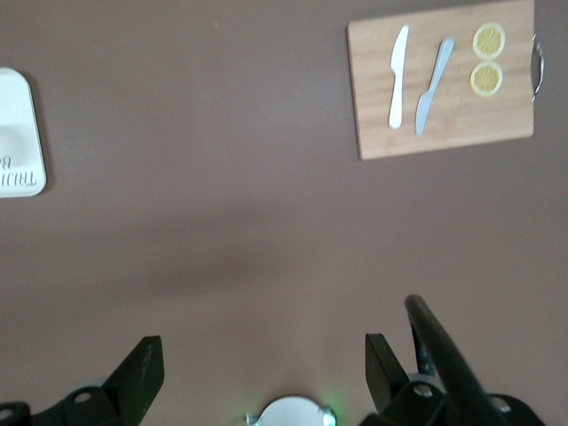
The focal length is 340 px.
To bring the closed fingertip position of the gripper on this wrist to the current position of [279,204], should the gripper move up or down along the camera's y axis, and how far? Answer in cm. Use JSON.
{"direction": "up", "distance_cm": 7.9}

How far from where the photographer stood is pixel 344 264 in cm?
68.3

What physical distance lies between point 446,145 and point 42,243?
789mm

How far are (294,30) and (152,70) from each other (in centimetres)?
26.1

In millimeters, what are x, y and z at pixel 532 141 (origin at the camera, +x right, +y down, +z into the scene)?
(472, -140, 652)

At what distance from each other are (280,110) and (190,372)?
55.9 centimetres

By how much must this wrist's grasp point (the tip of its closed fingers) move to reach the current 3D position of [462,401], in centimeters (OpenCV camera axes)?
(5.7, -1.1, -7.5)

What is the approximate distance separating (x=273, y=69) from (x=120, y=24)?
27.5cm

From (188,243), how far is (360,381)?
0.466 m

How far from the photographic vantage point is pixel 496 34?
23.76 inches

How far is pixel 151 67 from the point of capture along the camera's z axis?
604 mm

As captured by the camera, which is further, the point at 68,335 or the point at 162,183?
the point at 68,335

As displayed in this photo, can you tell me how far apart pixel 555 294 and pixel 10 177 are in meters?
1.101

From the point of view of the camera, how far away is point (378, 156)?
2.082 ft

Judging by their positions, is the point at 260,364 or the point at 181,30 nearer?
the point at 181,30

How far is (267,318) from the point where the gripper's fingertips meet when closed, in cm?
55.5

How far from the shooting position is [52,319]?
680mm

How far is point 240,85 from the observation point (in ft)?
2.018

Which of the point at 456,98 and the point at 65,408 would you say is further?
the point at 456,98

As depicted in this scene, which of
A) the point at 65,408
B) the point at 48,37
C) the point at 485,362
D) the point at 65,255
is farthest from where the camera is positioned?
the point at 485,362

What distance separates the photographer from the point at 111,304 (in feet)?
2.229

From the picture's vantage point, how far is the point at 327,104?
0.626 metres

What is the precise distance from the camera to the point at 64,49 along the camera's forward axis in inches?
23.34

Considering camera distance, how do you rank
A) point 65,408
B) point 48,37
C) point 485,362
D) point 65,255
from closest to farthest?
point 65,408 → point 48,37 → point 65,255 → point 485,362

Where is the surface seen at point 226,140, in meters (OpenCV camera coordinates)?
(-0.109, -0.136, 0.632)

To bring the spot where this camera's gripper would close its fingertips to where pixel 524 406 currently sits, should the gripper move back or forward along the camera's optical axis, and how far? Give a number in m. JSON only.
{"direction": "back", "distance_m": 0.068}

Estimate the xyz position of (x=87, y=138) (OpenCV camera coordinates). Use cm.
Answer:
(-36.2, -13.8, 62.2)
